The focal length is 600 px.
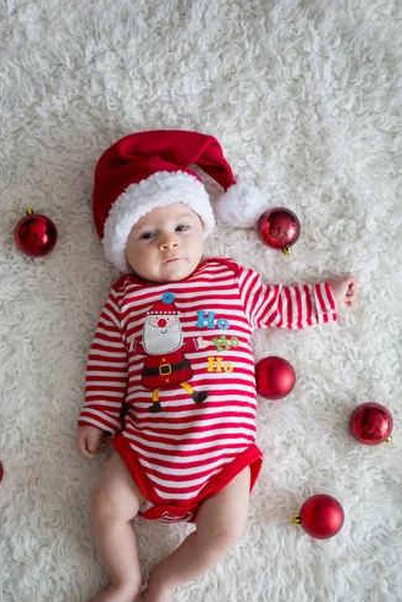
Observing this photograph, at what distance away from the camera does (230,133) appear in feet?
4.47

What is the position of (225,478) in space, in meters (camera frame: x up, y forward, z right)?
(-0.34, 1.13, 0.05)

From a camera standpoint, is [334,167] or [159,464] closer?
[159,464]

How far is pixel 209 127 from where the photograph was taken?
4.46ft

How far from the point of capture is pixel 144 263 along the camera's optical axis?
1.20 meters

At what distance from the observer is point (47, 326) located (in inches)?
51.3

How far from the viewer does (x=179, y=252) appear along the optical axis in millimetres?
1197

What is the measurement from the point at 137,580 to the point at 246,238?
2.46 ft

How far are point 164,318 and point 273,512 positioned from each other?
47 centimetres

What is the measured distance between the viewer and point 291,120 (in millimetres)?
1375

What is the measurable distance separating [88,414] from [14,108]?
0.70m

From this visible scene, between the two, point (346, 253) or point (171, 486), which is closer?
point (171, 486)

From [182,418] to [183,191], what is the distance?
446 mm

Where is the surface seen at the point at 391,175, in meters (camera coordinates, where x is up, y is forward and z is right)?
(0.28, 1.37, 0.43)

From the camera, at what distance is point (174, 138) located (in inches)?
49.2

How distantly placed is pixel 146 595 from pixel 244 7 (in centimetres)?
129

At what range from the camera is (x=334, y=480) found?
4.16 feet

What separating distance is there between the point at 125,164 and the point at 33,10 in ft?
1.47

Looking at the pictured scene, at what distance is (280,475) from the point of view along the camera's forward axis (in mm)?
1268

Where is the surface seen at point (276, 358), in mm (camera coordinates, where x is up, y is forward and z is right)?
(-120, 1260, 158)
